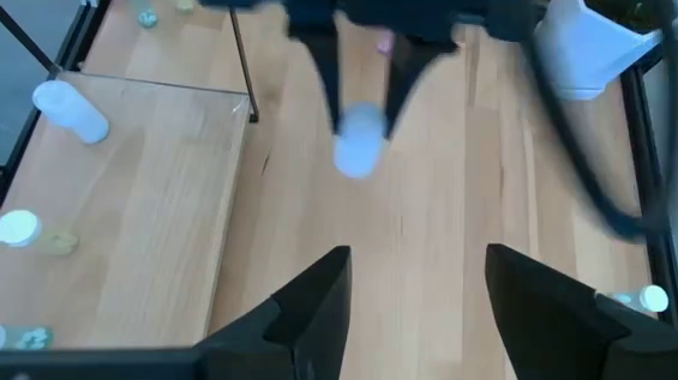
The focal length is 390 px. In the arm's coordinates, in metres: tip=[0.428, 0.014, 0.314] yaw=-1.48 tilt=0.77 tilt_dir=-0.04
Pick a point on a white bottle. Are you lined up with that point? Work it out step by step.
White bottle: pixel (60, 101)
Where the gripper would land if lowered vertically: (351, 339)
Gap right in the image ≈ -0.266 m
Gap up in the image ≈ 0.182 m
Image right, in the arm's axes = (cos(yaw), sin(yaw)) = (cos(-1.48), sin(-1.48)) = (0.091, -0.996)
Image up, in the arm's axes = (-sin(yaw), cos(yaw)) = (0.996, 0.091)
Move = gap right × image right + gap up × image up = -0.266 × (0.091, -0.996) + 0.182 × (0.996, 0.091) = (0.157, 0.281) m
Goal = tip + move = (0.428, 0.014) + (0.157, 0.281) = (0.585, 0.295) m
Length of the move = √(0.157² + 0.281²) = 0.322 m
Lined up (within 0.02 m)? 0.322 ≥ 0.02, so no
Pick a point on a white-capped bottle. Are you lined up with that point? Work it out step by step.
White-capped bottle: pixel (25, 233)
Where the gripper would land if lowered vertically: (351, 339)
Gap right in the image ≈ -0.256 m
Gap up in the image ≈ 0.064 m
Image right, in the arm's axes = (cos(yaw), sin(yaw)) = (cos(-1.48), sin(-1.48)) = (0.091, -0.996)
Image up, in the arm's axes = (-sin(yaw), cos(yaw)) = (0.996, 0.091)
Move = gap right × image right + gap up × image up = -0.256 × (0.091, -0.996) + 0.064 × (0.996, 0.091) = (0.040, 0.261) m
Goal = tip + move = (0.428, 0.014) + (0.040, 0.261) = (0.468, 0.275) m
Length of the move = √(0.040² + 0.261²) = 0.264 m
Lined up (within 0.02 m)? 0.264 ≥ 0.02, so no
